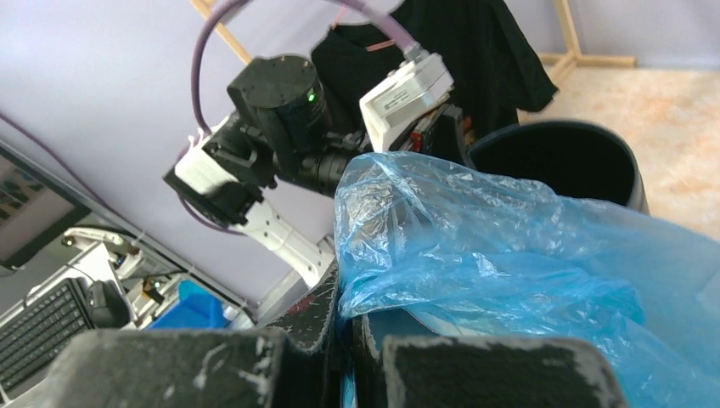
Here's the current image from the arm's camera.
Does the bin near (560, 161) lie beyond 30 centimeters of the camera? Yes.
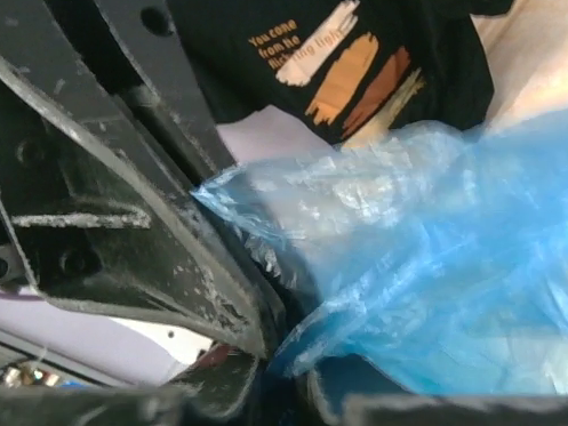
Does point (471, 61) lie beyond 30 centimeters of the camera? Yes.
